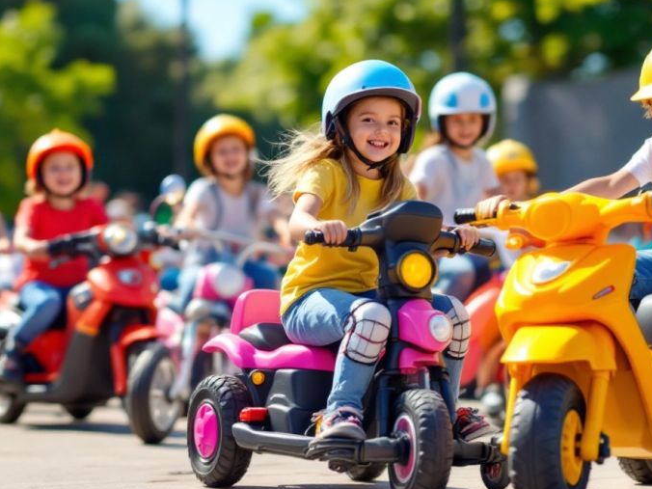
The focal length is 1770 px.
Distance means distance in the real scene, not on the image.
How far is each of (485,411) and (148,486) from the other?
4.40 meters

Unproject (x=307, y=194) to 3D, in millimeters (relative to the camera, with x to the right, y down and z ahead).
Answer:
(-76, -203, 7170)

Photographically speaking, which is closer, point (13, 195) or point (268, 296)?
point (268, 296)

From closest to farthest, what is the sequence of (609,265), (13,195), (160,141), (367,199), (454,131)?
(609,265)
(367,199)
(454,131)
(13,195)
(160,141)

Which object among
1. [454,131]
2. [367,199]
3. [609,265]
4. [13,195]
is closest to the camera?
[609,265]

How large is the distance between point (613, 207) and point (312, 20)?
84.7 feet

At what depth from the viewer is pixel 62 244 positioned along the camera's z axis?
1085 cm

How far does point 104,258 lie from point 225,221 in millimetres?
998

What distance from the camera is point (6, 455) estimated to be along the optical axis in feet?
31.0

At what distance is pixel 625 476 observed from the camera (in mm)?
8143

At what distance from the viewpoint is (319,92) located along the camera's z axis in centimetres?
3143

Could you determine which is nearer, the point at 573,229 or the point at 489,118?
the point at 573,229

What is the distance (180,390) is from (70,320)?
1291 mm

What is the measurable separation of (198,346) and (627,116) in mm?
10589

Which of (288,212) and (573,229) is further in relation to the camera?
(288,212)

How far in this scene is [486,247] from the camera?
712cm

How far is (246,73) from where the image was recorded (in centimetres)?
3559

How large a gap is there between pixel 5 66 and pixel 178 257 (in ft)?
72.7

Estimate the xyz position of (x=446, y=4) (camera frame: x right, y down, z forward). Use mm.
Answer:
(2003, -4006, 29473)

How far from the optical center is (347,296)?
6976 mm

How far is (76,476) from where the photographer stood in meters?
8.22

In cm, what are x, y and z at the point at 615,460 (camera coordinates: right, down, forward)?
(150, 112, 911)

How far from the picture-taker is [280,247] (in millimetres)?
10795
